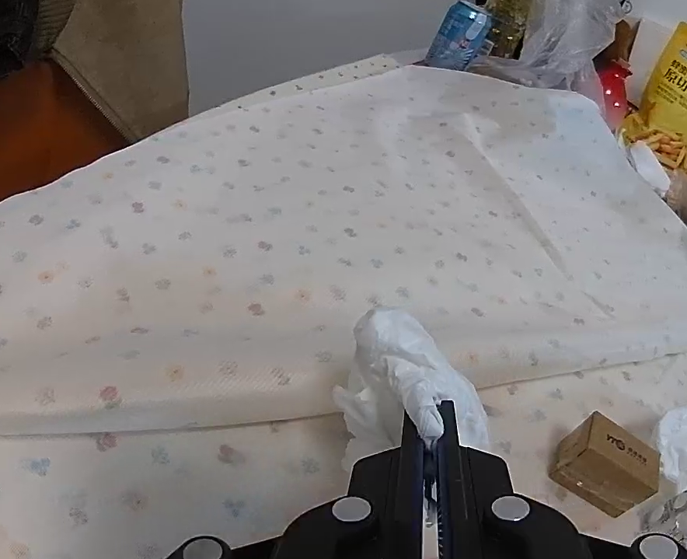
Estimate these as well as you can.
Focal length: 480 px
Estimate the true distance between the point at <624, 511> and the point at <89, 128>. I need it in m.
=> 0.544 meters
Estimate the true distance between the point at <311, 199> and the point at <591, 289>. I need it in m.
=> 0.220 meters
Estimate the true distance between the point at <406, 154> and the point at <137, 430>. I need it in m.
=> 0.307 meters
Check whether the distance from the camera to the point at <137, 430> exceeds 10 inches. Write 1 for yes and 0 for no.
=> 0
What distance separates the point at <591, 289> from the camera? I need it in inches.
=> 13.1 inches
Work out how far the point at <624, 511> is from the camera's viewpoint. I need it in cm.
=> 18.5 centimeters
